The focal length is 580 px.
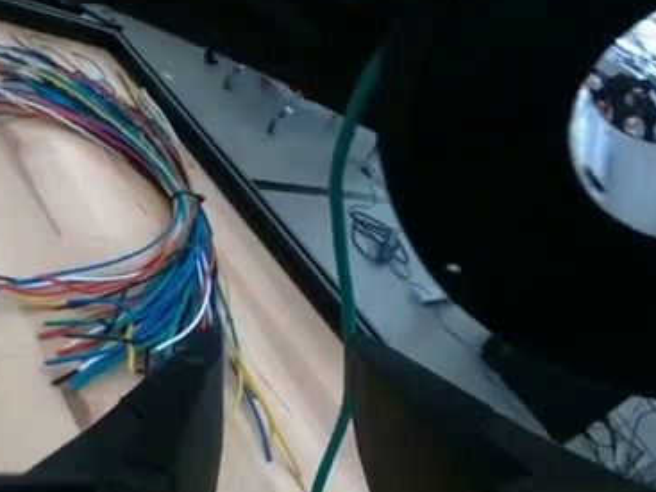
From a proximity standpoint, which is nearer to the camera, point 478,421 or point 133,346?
point 478,421

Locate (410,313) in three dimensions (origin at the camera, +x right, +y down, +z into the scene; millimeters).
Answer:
(318, 275, 2401)

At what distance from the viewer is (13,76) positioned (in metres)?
0.429

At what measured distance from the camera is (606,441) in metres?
2.409

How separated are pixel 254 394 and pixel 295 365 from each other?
0.183 feet

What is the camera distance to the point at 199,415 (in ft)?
0.230

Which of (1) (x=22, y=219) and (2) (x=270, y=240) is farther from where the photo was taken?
(2) (x=270, y=240)

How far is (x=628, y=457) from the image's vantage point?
240.1 centimetres

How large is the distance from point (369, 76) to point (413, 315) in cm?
236.6

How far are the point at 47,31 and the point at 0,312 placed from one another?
388 millimetres

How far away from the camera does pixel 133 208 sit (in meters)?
0.403

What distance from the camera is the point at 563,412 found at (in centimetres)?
230.4

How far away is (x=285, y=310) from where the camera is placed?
0.425 meters

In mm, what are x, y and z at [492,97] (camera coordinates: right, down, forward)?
(18, -17, 70)

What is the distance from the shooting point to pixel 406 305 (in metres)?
2.446

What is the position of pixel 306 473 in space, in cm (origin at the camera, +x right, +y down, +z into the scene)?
(-1.2, 12.4, 31.5)

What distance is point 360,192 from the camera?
10.421ft

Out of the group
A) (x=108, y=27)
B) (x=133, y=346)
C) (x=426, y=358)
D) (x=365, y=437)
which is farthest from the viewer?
(x=426, y=358)

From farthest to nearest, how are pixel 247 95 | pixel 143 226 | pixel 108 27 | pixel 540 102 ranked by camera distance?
pixel 247 95 → pixel 108 27 → pixel 143 226 → pixel 540 102

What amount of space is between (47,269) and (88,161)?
13.3 centimetres

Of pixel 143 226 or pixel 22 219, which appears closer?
pixel 22 219

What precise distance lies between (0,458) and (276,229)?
29.5cm
